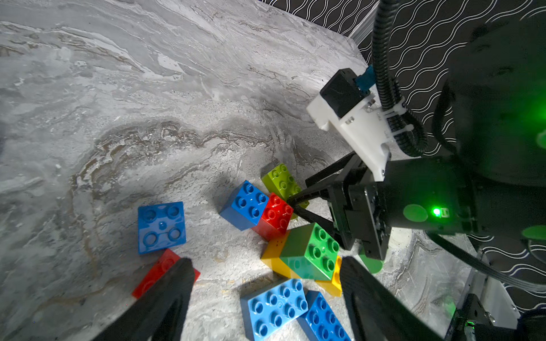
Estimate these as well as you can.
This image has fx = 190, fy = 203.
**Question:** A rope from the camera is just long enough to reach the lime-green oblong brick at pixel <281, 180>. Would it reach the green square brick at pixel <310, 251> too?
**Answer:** yes

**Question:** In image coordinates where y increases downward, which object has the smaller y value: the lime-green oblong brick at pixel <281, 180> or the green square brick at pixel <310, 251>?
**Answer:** the lime-green oblong brick

